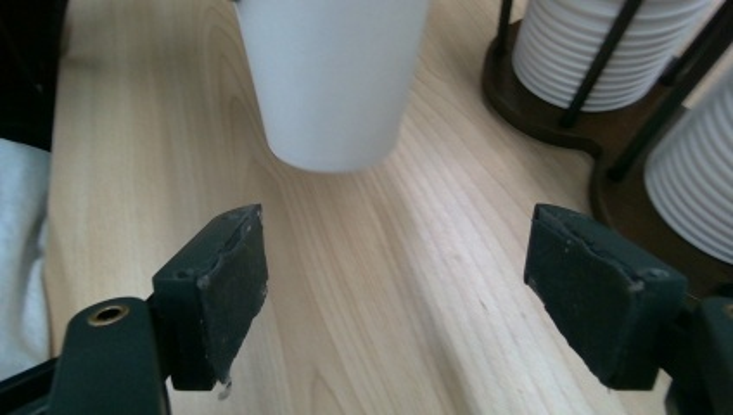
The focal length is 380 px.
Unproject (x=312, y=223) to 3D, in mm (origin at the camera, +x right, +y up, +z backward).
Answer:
(-28, -9, -200)

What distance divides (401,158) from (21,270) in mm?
210

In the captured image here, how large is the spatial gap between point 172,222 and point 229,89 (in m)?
0.104

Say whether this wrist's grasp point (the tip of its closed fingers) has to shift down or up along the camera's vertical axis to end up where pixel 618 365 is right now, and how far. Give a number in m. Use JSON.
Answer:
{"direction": "down", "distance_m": 0.023}

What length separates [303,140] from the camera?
13.1 centimetres

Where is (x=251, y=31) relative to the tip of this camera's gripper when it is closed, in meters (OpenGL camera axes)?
(-0.043, 0.060, -0.001)

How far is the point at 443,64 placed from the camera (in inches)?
9.79

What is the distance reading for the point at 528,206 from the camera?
19.1 centimetres

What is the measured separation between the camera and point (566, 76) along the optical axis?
189 millimetres

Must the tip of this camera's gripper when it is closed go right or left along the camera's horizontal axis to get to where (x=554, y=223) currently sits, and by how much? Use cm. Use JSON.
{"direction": "right", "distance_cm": 3.4}

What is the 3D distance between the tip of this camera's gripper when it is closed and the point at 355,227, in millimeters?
85

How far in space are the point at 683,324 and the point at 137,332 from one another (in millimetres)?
90

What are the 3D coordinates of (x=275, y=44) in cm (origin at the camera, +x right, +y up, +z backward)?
(-2.6, 4.8, -10.9)

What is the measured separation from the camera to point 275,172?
220 mm

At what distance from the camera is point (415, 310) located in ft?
0.563

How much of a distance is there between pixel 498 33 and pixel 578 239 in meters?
0.182

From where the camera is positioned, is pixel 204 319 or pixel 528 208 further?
pixel 528 208

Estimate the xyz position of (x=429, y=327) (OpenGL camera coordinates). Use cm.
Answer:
(2.8, -5.4, -16.7)

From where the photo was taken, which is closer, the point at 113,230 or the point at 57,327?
the point at 57,327

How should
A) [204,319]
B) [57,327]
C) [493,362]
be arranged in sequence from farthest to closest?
[57,327] > [493,362] > [204,319]

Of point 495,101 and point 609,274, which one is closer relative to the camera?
point 609,274

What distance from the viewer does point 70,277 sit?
0.200 metres

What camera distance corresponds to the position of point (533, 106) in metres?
0.208

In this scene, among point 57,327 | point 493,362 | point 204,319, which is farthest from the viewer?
point 57,327

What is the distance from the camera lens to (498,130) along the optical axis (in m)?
0.217

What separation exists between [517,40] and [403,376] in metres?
0.190

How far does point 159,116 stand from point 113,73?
7.1 cm
